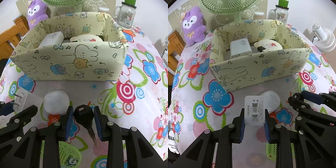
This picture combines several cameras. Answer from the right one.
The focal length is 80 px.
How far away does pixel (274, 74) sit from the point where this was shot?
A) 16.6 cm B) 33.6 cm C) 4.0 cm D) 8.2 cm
A

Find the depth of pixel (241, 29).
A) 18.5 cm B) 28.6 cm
A

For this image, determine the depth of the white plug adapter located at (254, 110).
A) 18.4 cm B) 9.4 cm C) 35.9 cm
B

